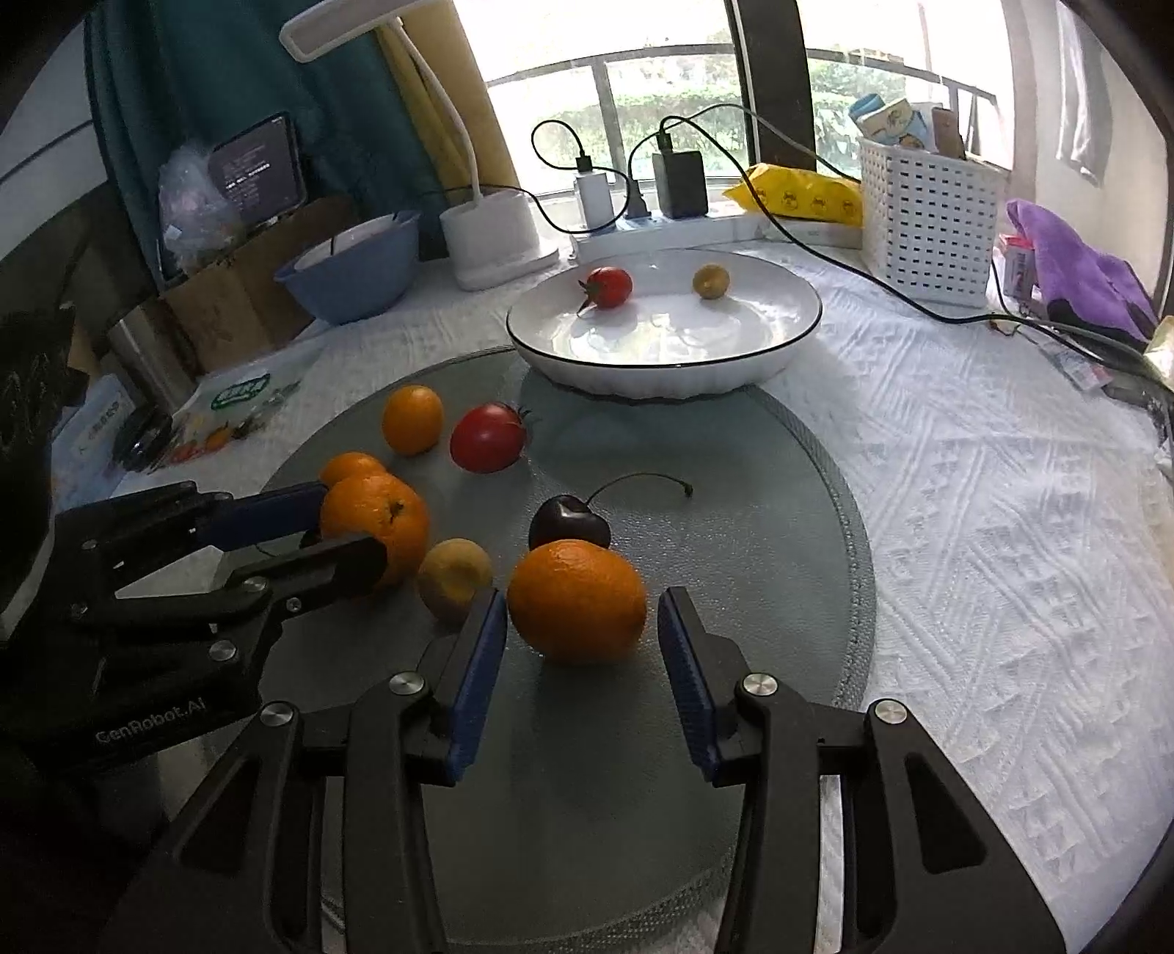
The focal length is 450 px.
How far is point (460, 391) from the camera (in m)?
0.26
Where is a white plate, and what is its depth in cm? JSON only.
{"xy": [666, 343], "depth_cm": 24.2}
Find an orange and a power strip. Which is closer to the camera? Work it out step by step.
Orange: pixel (577, 597), depth ≈ 10.7 cm
Power strip: pixel (727, 223), depth ≈ 35.6 cm
Comparison: 10.7 < 35.6
Closer: orange
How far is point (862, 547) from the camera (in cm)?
13.5
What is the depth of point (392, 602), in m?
0.16
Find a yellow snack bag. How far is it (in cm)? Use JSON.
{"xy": [797, 194], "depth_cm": 31.6}
